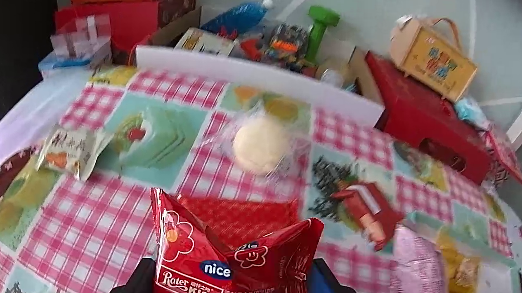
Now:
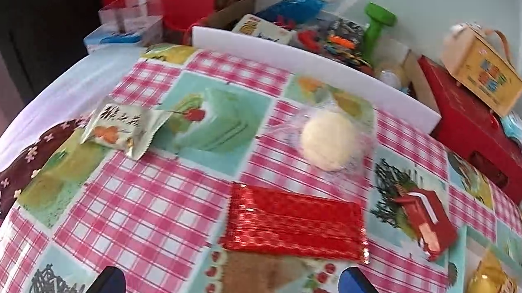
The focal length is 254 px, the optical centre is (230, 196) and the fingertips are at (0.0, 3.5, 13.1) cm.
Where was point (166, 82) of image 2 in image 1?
[110, 104]
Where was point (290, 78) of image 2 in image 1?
[226, 89]
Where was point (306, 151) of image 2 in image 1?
[238, 158]
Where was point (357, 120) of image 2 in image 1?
[291, 122]
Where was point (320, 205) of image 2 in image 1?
[254, 208]
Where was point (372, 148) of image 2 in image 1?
[309, 147]
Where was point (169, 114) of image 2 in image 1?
[112, 136]
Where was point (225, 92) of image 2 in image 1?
[164, 110]
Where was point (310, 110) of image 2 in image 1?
[240, 119]
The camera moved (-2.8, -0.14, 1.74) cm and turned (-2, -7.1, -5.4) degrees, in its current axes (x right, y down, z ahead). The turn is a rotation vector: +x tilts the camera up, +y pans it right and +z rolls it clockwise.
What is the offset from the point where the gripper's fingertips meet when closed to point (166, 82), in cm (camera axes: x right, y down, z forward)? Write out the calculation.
Match in image 1: (110, 104)
Lens distortion: too large to triangulate
Depth by eye ≈ 27.8 cm
Right of the camera ≈ -7.7 cm
Down from the camera ≈ -13.8 cm
Offset = (right, down, depth) - fingertips = (-7.7, -13.8, 27.8) - (0.0, 3.5, 13.1) = (-7.7, -17.3, 14.7) cm
Is that point where the fingertips would close? no
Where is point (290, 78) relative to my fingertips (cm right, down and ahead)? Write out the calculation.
Match in image 1: (226, 89)
Lens distortion: too large to triangulate
Depth by eye ≈ 28.5 cm
Right of the camera ≈ 7.5 cm
Down from the camera ≈ -14.8 cm
Offset = (right, down, depth) - fingertips = (7.5, -14.8, 28.5) - (0.0, 3.5, 13.1) = (7.5, -18.3, 15.4) cm
Is that point where the fingertips would close? no
